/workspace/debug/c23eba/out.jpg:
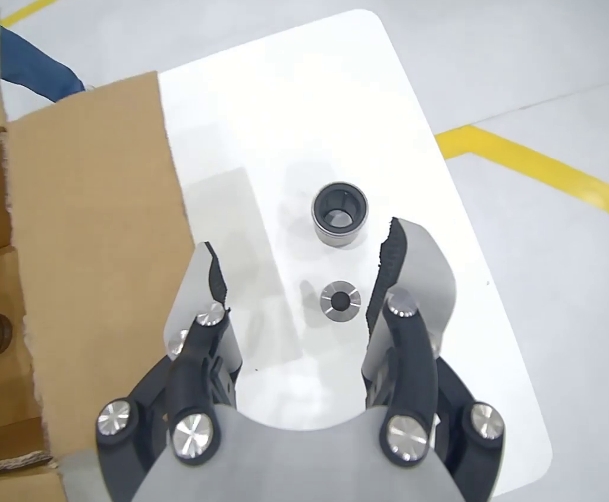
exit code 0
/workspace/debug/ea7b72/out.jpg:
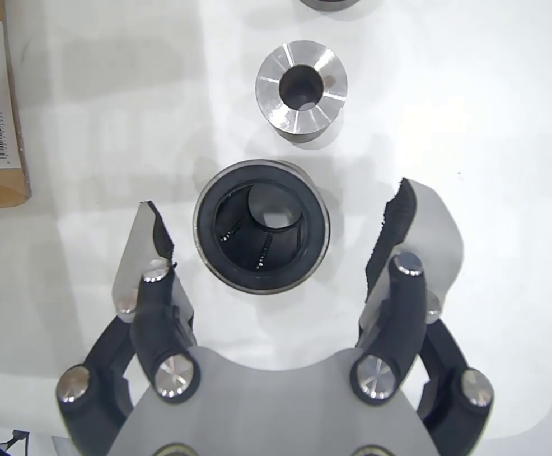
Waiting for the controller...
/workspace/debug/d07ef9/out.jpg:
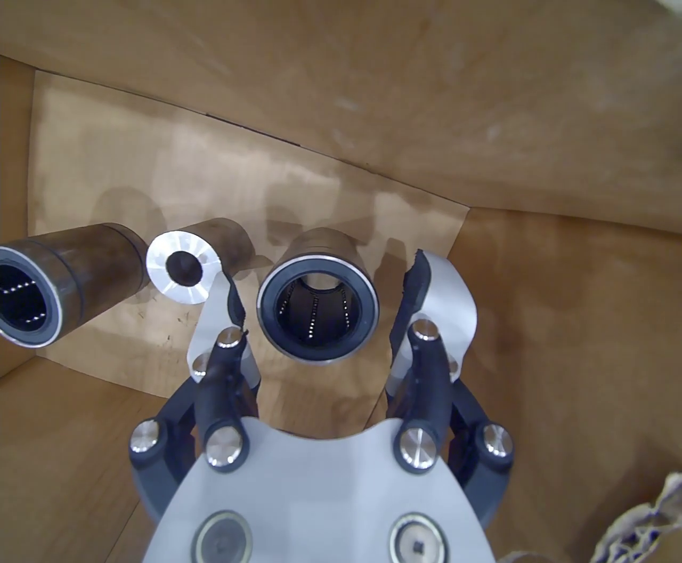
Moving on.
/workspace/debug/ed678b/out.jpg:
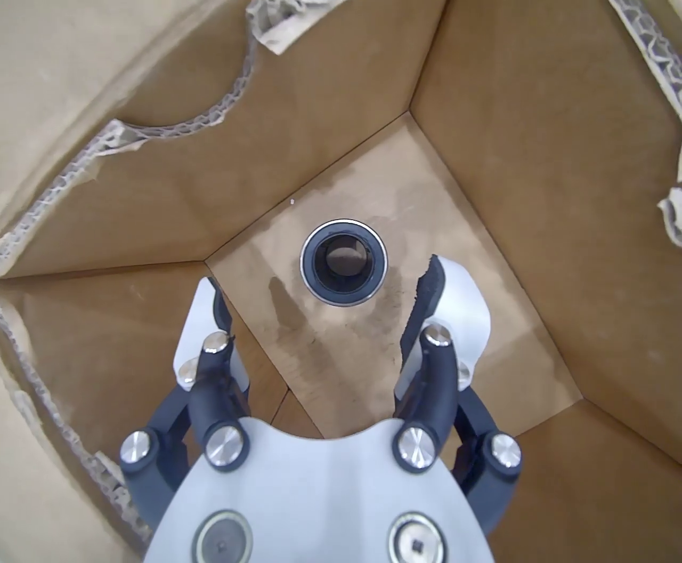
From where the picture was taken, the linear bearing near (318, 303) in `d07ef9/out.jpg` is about 14.2 cm away.
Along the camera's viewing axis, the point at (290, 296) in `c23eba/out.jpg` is 31.9 cm out.
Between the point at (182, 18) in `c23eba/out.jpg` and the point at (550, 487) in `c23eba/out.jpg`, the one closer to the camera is the point at (550, 487) in `c23eba/out.jpg`.
